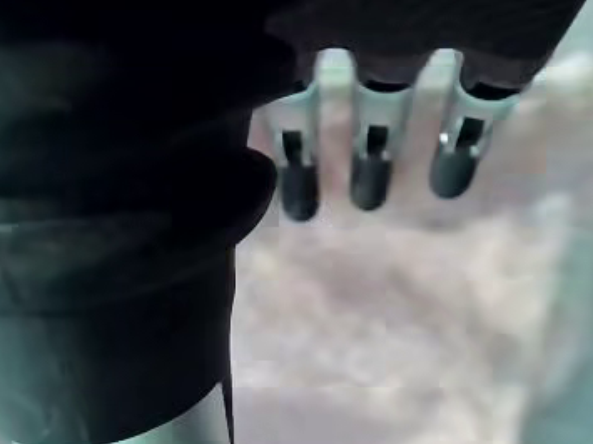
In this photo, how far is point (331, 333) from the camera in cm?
23.9

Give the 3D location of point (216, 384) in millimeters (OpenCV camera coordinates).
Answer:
(-13, 27, 83)

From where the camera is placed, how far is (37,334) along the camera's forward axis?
6.5cm

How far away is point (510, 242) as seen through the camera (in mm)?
235

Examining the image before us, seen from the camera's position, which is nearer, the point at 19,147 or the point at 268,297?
the point at 19,147

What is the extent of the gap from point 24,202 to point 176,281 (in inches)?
0.71

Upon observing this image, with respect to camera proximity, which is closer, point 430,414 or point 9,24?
point 9,24

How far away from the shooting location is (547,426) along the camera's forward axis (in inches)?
10.93

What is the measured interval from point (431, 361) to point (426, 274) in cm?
5.2

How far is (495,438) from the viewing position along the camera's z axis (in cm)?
27.5

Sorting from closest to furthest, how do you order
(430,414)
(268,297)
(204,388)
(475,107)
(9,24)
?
1. (9,24)
2. (204,388)
3. (475,107)
4. (268,297)
5. (430,414)

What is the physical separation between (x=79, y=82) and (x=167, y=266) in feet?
0.072

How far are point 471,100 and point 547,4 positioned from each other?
0.175 feet

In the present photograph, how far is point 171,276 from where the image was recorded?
0.064 meters

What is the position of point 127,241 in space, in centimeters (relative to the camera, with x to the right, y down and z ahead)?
(-1.8, 0.2, 5.9)

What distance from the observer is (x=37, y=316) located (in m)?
0.063

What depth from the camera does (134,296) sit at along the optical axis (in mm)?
64

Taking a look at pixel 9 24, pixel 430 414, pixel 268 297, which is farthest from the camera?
pixel 430 414

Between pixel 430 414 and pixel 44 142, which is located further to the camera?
pixel 430 414

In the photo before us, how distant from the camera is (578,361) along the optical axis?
0.866 feet

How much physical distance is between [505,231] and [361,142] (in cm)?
11.1

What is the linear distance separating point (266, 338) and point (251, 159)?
0.538 ft

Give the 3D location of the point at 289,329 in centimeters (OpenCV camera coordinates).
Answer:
(-0.3, 4.8, 22.5)
